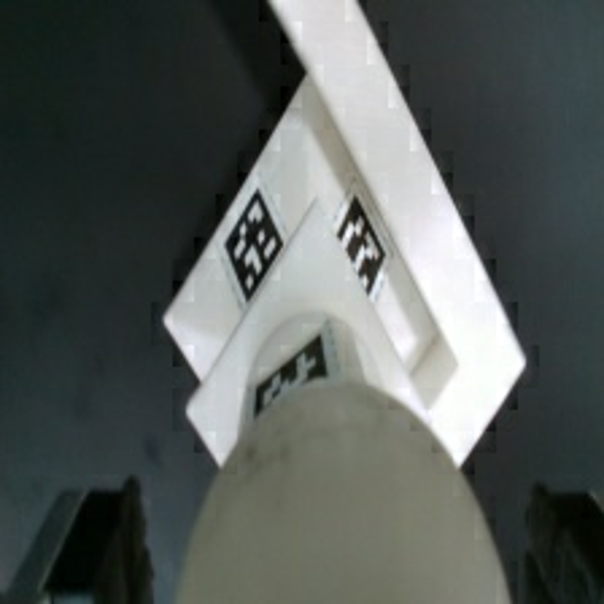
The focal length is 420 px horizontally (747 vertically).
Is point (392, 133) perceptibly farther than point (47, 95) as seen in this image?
No

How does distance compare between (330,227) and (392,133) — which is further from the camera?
(392,133)

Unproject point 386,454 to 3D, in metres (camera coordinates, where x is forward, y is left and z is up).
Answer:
(0.063, -0.012, -0.013)

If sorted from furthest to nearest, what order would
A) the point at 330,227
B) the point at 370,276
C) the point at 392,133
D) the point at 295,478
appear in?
the point at 370,276
the point at 392,133
the point at 330,227
the point at 295,478

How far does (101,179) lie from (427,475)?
164mm

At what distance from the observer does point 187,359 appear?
0.638ft

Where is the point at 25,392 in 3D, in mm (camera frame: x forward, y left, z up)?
(193, 127, -24)

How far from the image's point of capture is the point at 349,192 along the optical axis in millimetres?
172

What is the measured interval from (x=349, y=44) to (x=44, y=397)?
0.524 ft

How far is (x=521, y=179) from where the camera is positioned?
0.19 metres

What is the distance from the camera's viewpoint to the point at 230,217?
0.18m

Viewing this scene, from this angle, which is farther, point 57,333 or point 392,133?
point 57,333

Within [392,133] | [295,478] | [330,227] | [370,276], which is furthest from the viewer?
[370,276]

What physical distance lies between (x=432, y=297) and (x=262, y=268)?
0.217 ft

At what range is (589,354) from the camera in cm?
20.6

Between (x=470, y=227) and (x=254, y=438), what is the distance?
6.05 inches

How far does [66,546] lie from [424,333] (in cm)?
14.5

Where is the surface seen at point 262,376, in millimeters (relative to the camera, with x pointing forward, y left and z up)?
(116, 12, -12)

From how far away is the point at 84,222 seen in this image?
18.4cm

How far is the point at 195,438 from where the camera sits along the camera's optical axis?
200mm

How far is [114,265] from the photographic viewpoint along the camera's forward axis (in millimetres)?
187

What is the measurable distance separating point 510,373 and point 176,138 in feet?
0.48

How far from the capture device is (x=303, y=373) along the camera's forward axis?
10.5 cm
